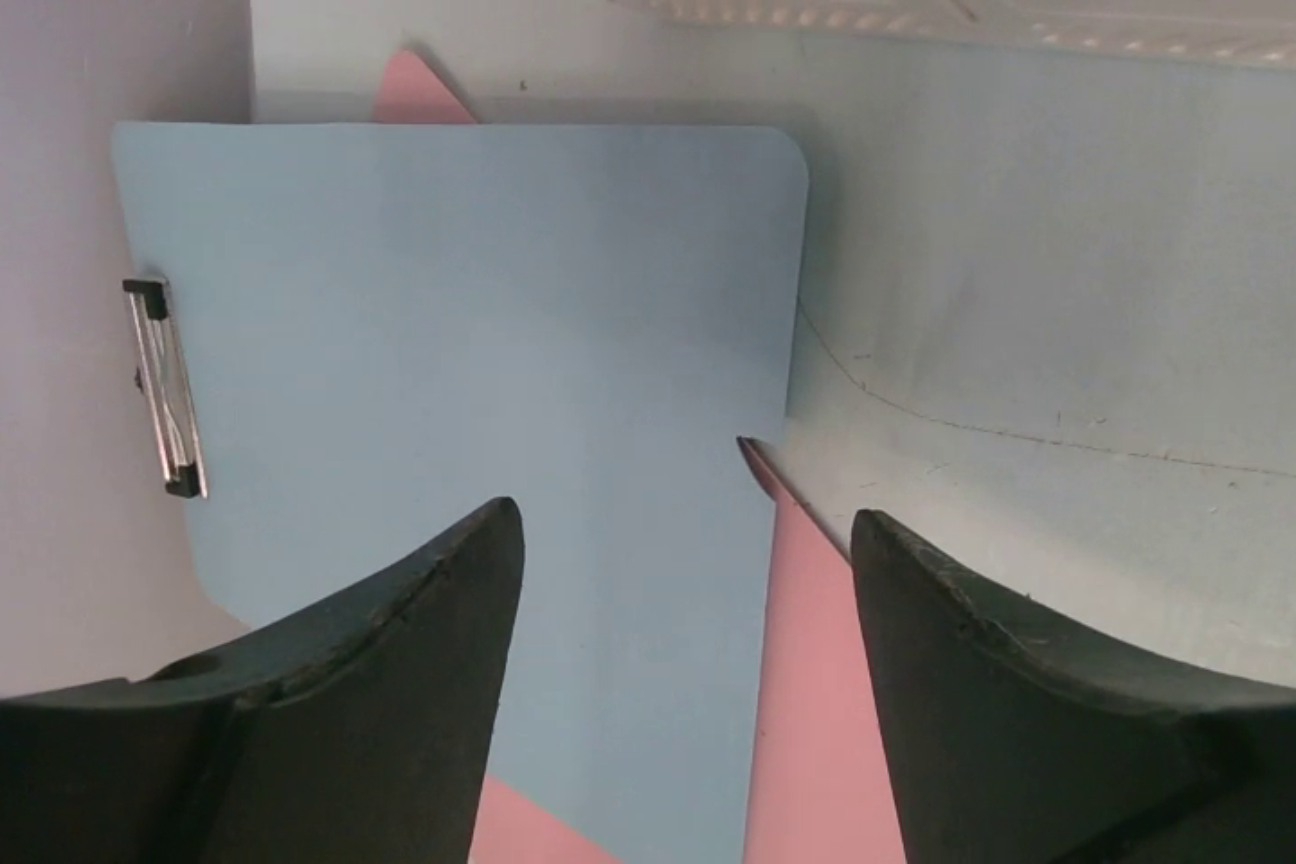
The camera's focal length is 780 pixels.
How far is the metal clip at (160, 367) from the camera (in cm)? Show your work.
Physical size ≈ 9.5 cm
Edges: (142, 280), (188, 496)
Size in the image = √((188 - 142)² + (496 - 280)²) = 221 px
Depth = focal length × physical size / size in the image = 780 × 9.5 / 221 = 33.5 cm
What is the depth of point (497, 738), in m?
0.269
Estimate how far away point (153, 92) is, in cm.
32.4
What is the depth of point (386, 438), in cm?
26.5
